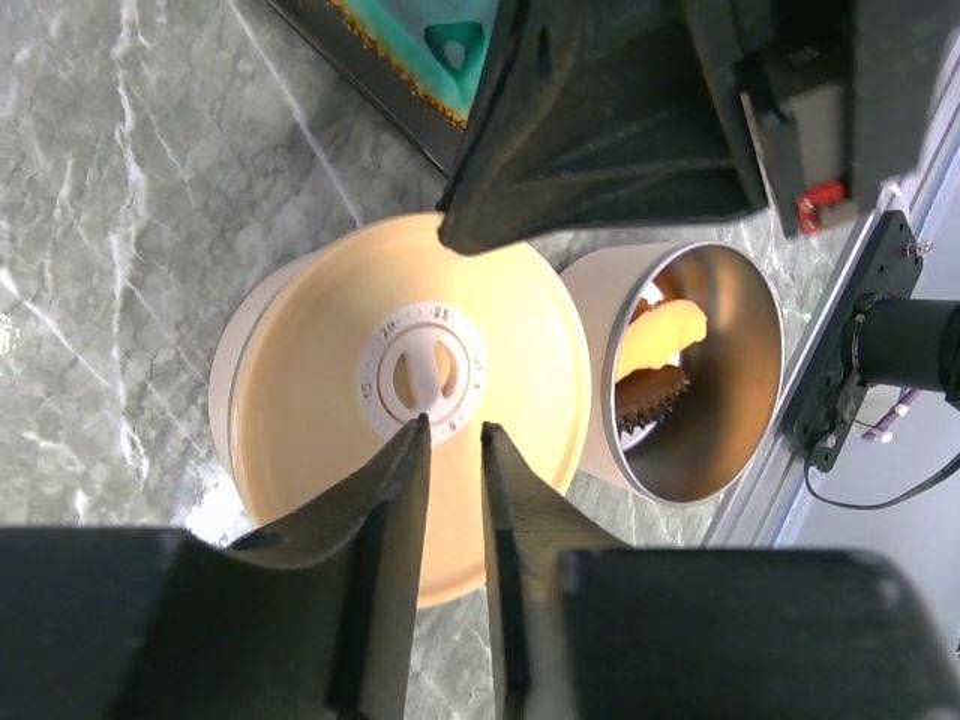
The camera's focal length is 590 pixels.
**Along the tool's pointing axis, how far past the tip is the tan lid at (x=395, y=326)?**
29 millimeters.

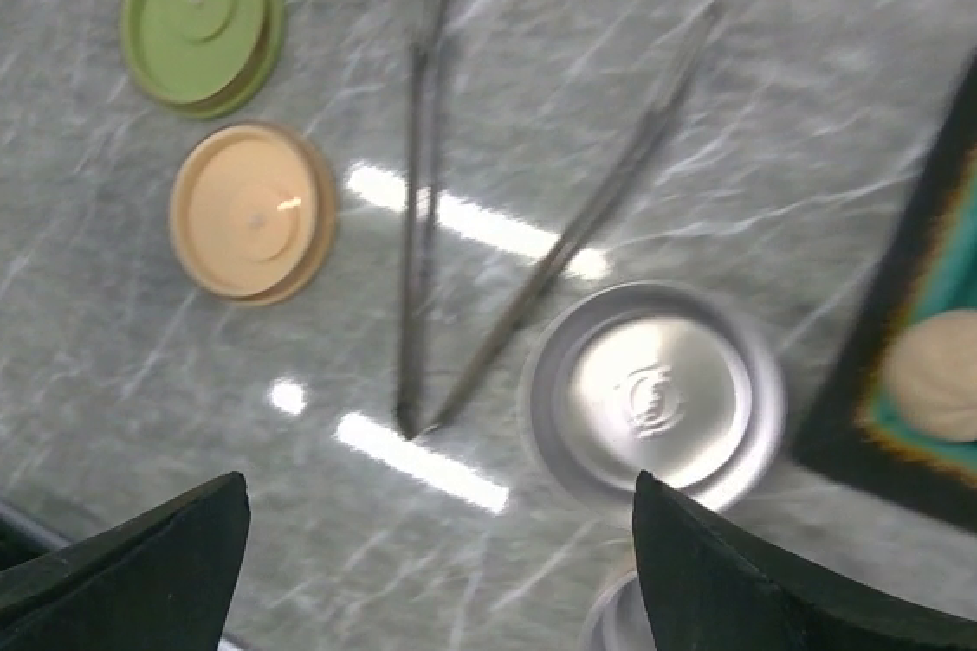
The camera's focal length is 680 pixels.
**Along the tool's pointing axis, how far past the tip is the tan lid at (x=245, y=205)?**
288 millimeters.

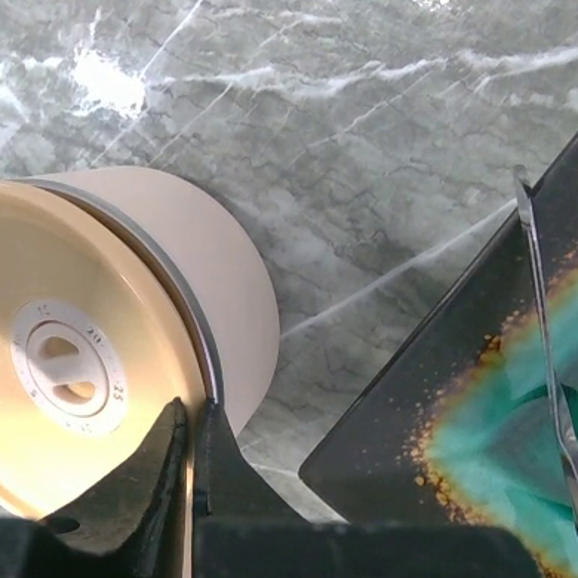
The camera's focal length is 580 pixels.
**Along the tool's pointing axis, how far past the tip is the teal glazed tray at (x=446, y=442)?**
11 millimeters.

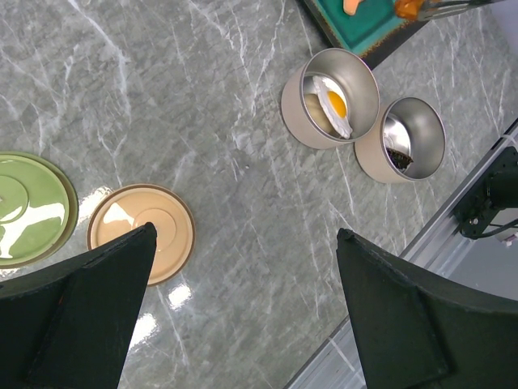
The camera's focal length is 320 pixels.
**Along the tool's pointing axis, how far past the tip is the green lid at (x=35, y=204)?**
107 millimeters.

